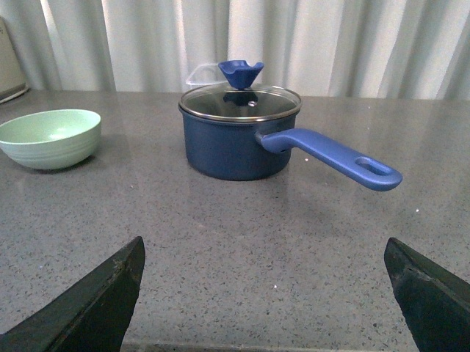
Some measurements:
Camera distance of the pot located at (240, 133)?
That's 35.4 cm.
State the distance between the gripper fingertips and the long blue handle located at (368, 171).
roughly 15.8 cm
